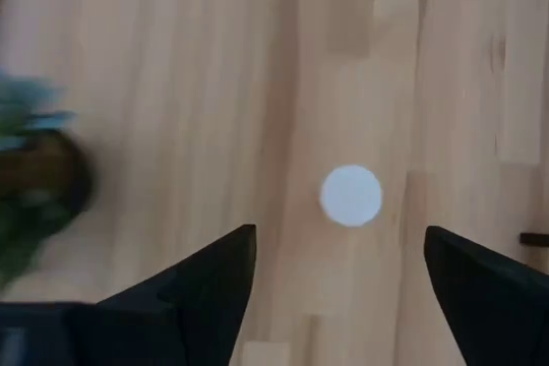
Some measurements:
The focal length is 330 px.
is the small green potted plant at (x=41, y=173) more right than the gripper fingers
No
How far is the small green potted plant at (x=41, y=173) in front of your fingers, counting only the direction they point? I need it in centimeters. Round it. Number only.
10
